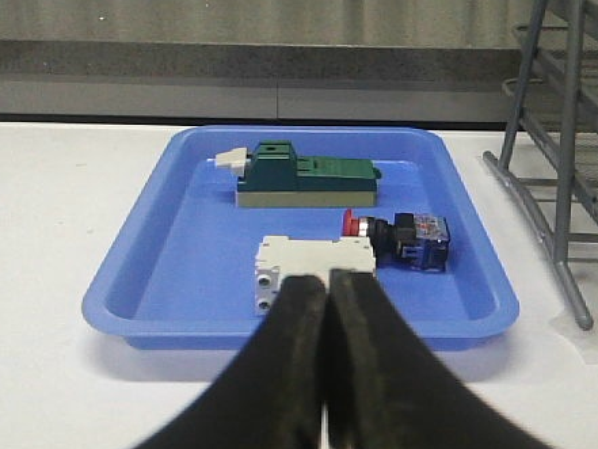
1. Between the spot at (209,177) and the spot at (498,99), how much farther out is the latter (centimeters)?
9.4 centimetres
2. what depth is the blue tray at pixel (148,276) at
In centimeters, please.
46.6 centimetres
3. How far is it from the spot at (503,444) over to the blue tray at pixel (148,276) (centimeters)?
42.1 centimetres
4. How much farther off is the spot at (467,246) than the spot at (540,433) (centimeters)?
11.0 centimetres
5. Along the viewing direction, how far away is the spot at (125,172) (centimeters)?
62.4 centimetres
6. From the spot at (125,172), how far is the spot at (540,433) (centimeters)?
42.3 centimetres
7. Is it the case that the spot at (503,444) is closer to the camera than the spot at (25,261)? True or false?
true
